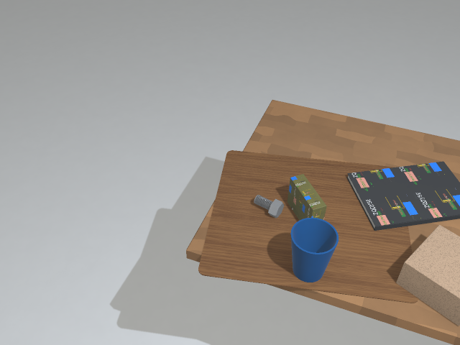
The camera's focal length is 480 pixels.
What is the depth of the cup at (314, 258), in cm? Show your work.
Real size ≈ 11.0 cm
Opposite edges: (314, 218), (314, 281)
Apparent size = 281 - 218 = 63 px
Distance = focal length * real size / apparent size = 480 * 11.0 / 63 = 83.8 cm
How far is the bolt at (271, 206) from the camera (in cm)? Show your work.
Real size ≈ 5.9 cm
Opposite edges: (255, 198), (281, 211)
Apparent size = sqrt((281 - 255)^2 + (211 - 198)^2) = 29 px
Distance = focal length * real size / apparent size = 480 * 5.9 / 29 = 97.7 cm
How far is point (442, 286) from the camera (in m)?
0.769
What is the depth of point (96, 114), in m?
2.417
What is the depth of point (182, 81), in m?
2.645
